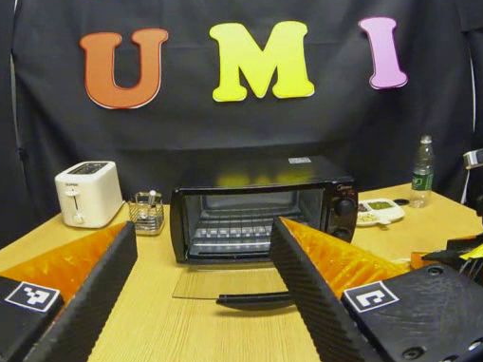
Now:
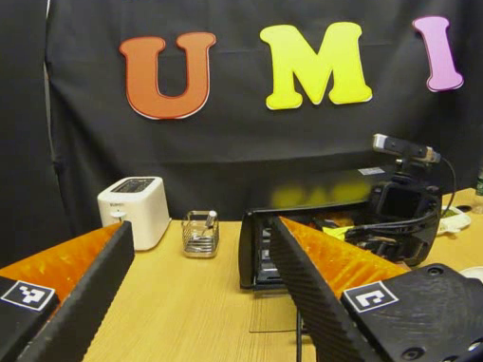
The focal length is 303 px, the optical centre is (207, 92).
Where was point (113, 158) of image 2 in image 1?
[72, 144]
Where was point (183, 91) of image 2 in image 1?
[137, 83]
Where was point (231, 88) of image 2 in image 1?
[180, 81]
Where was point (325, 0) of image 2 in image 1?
[275, 0]
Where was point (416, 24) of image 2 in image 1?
[362, 24]
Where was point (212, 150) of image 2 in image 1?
[161, 138]
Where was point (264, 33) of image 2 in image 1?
[213, 31]
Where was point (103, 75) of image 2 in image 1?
[64, 67]
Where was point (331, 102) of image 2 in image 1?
[274, 96]
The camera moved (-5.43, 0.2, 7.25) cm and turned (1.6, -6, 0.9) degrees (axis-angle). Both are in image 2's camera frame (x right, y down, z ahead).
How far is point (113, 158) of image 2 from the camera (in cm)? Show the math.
In image 1: (72, 144)
Lens distortion: too large to triangulate
Depth by eye ≈ 86.9 cm
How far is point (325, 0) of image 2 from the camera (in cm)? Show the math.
In image 1: (275, 0)
Lens distortion: too large to triangulate
Depth by eye ≈ 85.2 cm
